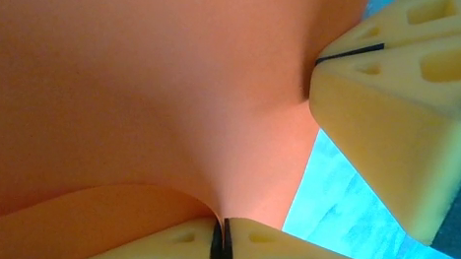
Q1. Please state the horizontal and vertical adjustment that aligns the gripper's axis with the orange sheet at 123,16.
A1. Just 2 cm to the left and 6 cm up.

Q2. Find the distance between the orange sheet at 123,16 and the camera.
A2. Estimated at 6 cm.

